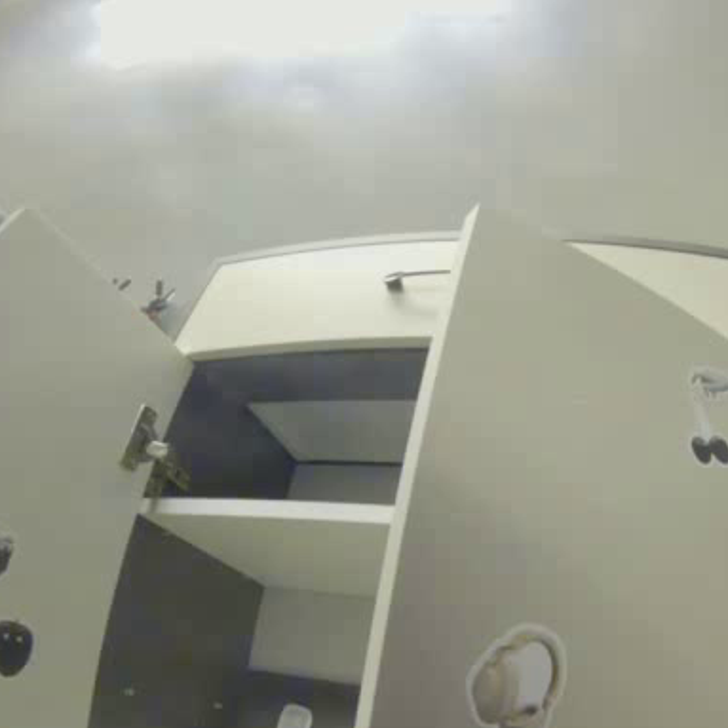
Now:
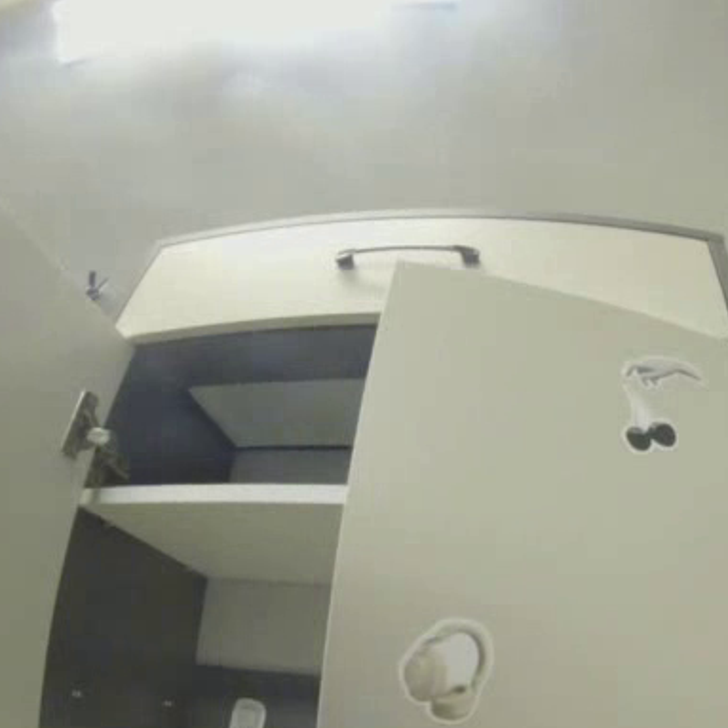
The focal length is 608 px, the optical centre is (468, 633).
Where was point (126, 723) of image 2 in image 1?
[175, 722]
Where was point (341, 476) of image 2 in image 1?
[390, 495]
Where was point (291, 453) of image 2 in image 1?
[347, 469]
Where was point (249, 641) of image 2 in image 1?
[299, 650]
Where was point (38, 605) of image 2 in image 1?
[94, 607]
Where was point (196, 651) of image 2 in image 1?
[248, 657]
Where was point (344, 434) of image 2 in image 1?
[397, 452]
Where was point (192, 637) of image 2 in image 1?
[245, 644]
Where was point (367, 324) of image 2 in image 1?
[417, 347]
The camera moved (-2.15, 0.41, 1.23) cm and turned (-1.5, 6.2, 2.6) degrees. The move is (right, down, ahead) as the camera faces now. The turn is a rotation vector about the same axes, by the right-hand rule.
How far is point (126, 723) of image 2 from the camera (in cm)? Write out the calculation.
Same point in image 1: (175, 722)
Lens distortion: too large to triangulate
Depth ≈ 48.7 cm
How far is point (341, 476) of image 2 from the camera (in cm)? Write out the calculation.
Same point in image 1: (390, 495)
Lens distortion: too large to triangulate
Depth ≈ 65.8 cm
